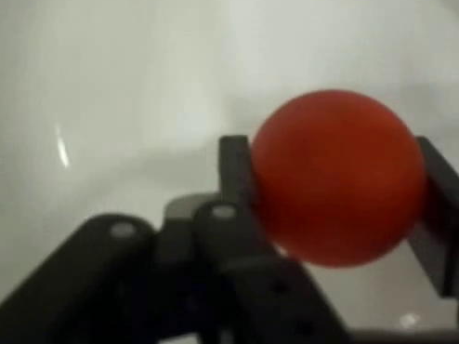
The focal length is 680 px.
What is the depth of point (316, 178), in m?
0.15
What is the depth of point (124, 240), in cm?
11.6
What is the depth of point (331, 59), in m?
0.20
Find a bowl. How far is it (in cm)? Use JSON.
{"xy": [117, 26], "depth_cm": 20.1}
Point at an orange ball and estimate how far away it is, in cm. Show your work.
Location: (339, 178)
Edge pixels: (333, 89), (346, 267)
Size in pixels = √((346 - 333)² + (267 - 89)²) = 178 px
Actual size ≈ 4.0 cm
Depth = focal length × actual size / size in pixels = 680 × 4.0 / 178 = 15.3 cm
